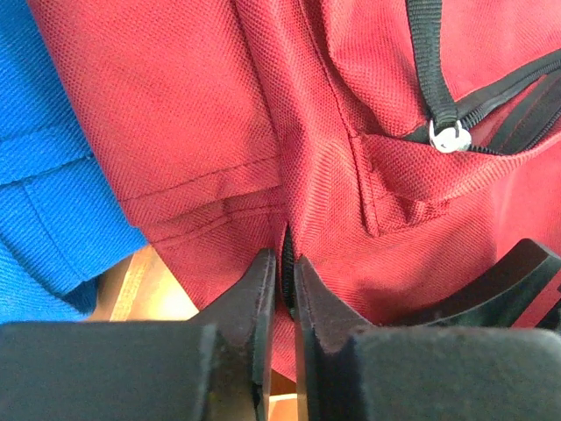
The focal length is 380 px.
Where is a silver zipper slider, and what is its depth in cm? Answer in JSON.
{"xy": [451, 140], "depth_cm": 13.2}
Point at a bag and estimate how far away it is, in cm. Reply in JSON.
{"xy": [260, 107], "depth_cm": 12.7}
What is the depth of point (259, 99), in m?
0.126
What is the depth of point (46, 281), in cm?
13.1
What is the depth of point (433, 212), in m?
0.151
